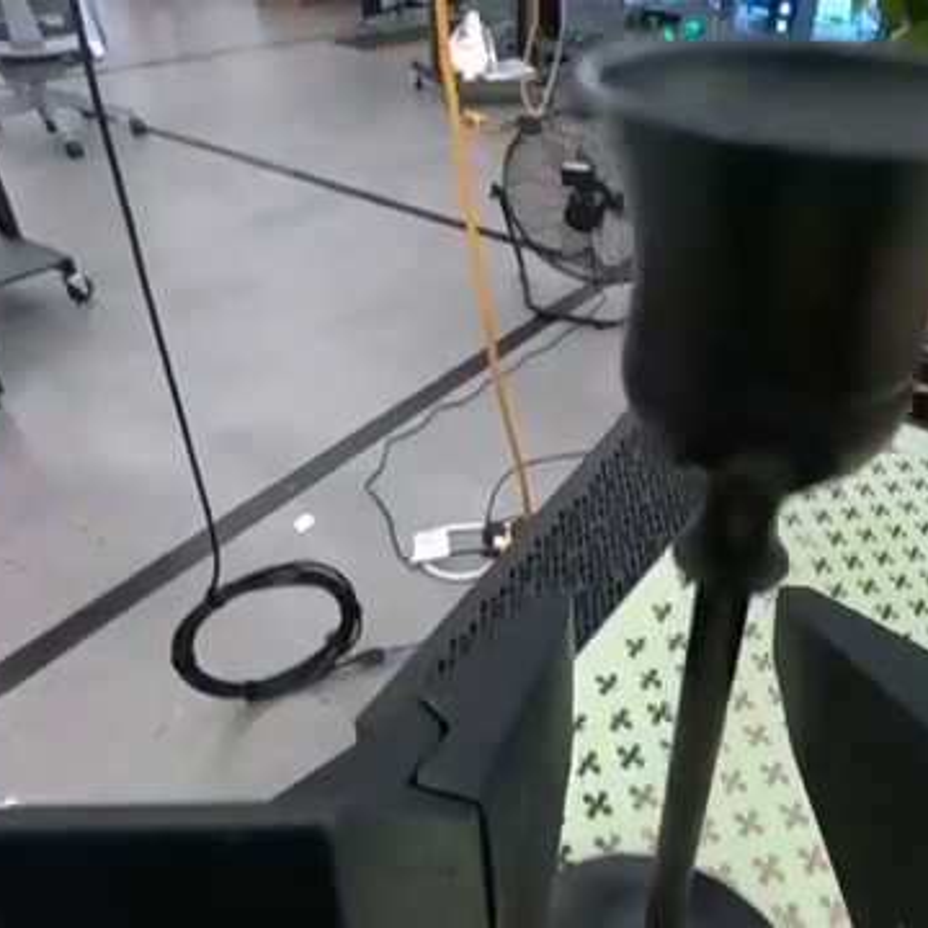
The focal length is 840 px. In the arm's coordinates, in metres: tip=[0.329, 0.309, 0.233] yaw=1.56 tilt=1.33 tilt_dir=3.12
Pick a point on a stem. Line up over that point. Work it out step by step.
Stem: at (699, 697)
Where the gripper would land: below the picture
Error right in the picture: about 0.002 m
Error up in the picture: about -0.018 m (measured parallel to the ground, though from here the point appears above the landing spot)
Picture right, in the arm's axes = (cos(yaw), sin(yaw)) = (cos(1.56), sin(1.56)) = (0.011, 1.000)
Picture up, in the arm's axes = (-sin(yaw), cos(yaw)) = (-1.000, 0.011)
Move = error right * picture right + error up * picture up = 0.002 * (0.011, 1.000) + (-0.018) * (-1.000, 0.011) = (0.018, 0.002) m
Target = tip + move = (0.329, 0.309) + (0.018, 0.002) = (0.347, 0.311) m
Length of the move = sqrt(0.018^2 + 0.002^2) = 0.018 m
Already lined up (within 0.02 m)? 0.018 < 0.02, so yes
